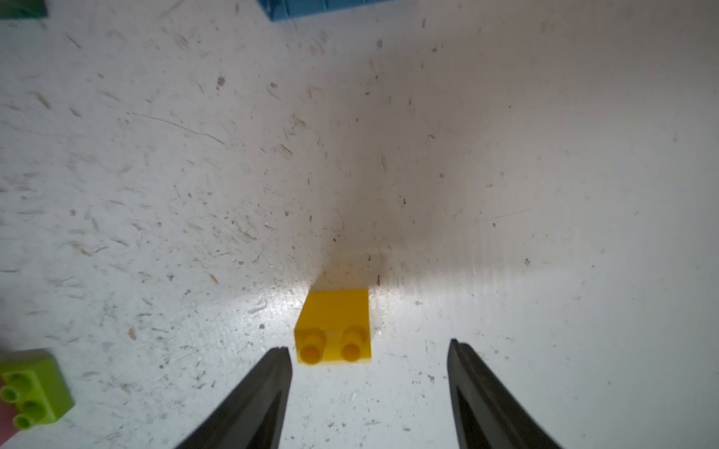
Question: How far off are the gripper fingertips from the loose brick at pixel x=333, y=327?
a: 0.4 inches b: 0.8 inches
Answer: b

